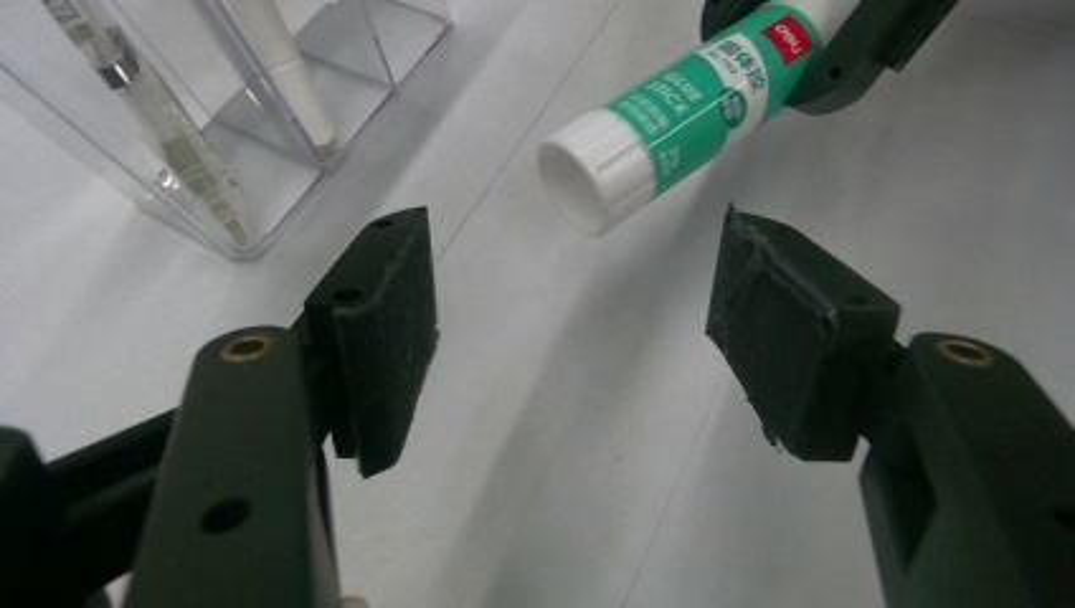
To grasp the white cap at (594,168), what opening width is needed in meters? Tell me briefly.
Maybe 0.022 meters.

